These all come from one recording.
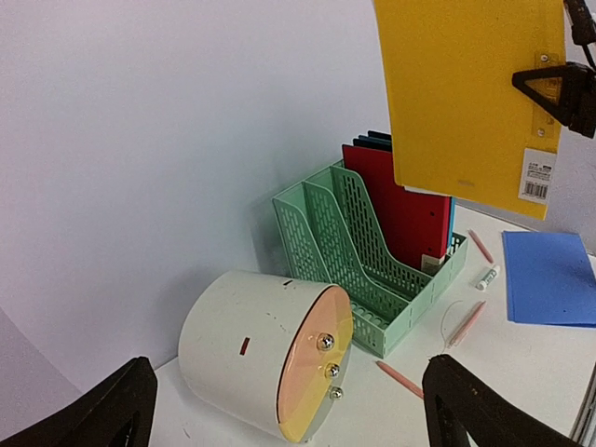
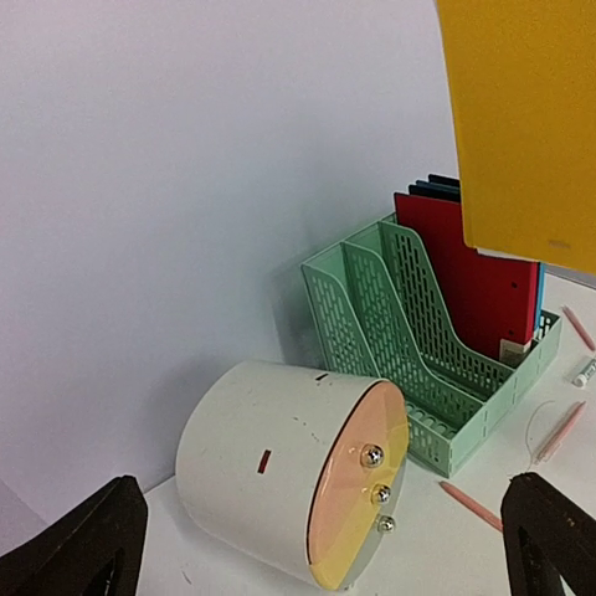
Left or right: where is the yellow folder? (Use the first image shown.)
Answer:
right
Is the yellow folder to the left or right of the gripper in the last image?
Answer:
right
